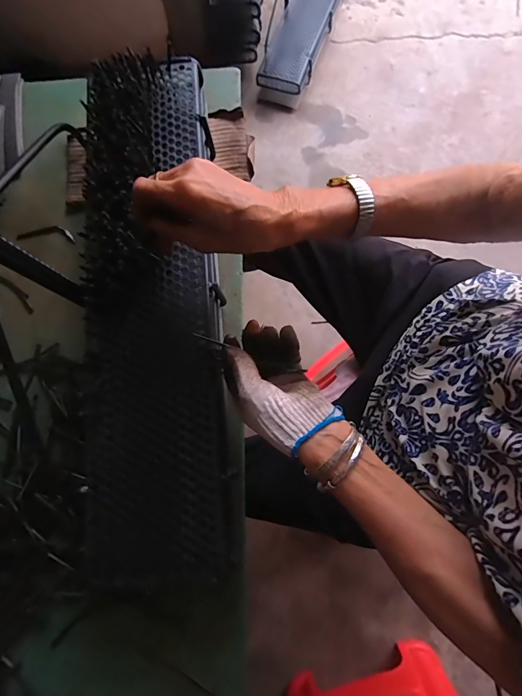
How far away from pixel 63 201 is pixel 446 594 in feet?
2.07

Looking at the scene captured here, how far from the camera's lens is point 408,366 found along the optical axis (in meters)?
0.43

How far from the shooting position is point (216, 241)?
304 mm

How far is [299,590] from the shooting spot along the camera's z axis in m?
0.94

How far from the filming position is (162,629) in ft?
1.36

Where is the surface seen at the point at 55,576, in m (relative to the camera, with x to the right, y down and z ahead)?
(-0.234, 0.260, 0.413)

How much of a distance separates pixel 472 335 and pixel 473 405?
0.08 m

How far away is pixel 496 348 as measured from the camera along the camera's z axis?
0.987 feet

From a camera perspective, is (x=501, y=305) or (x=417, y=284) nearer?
(x=501, y=305)

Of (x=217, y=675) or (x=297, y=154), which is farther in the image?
(x=297, y=154)

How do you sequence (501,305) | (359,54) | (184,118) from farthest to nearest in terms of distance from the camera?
(359,54) → (184,118) → (501,305)

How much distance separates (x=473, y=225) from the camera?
0.35 metres

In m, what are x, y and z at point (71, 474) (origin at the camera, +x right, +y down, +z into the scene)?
(-0.225, 0.150, 0.430)

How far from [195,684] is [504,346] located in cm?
46.7

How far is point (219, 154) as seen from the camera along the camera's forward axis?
51.6 cm

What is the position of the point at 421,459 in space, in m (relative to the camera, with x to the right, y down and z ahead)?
(0.172, 0.119, 0.388)

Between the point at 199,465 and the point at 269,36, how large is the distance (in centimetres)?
157.5

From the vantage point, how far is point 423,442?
1.285ft

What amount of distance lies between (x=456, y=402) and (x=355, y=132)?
1168mm

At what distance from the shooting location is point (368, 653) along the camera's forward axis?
2.993 ft

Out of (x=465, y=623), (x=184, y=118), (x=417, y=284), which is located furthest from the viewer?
(x=417, y=284)

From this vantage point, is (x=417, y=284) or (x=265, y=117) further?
(x=265, y=117)

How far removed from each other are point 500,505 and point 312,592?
0.85 metres
